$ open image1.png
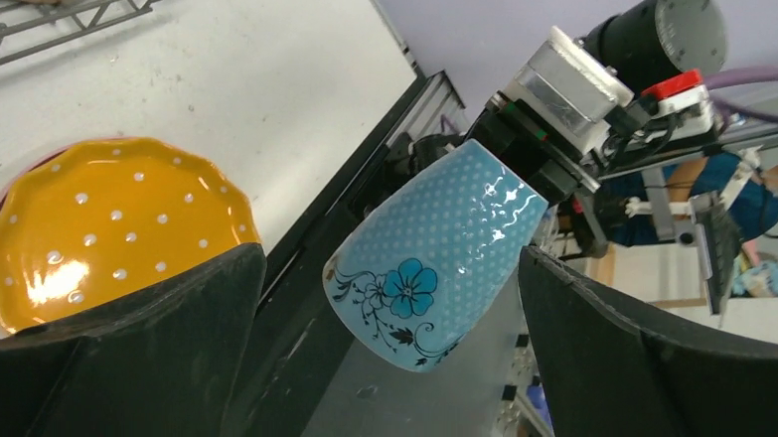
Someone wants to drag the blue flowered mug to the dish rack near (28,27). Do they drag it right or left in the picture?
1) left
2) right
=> 1
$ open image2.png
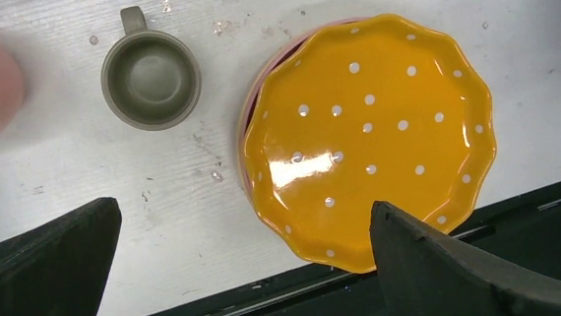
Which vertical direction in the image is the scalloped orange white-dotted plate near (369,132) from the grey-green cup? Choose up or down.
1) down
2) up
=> 1
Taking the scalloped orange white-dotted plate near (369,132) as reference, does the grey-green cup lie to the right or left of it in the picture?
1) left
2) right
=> 1
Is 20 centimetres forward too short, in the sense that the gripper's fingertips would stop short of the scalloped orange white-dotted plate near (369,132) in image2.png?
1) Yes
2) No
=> 2
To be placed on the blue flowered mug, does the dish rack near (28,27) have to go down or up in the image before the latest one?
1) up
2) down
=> 2
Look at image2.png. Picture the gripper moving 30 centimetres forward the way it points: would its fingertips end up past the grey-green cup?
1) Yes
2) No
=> 1
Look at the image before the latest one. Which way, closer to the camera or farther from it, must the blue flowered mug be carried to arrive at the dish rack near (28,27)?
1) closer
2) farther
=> 2
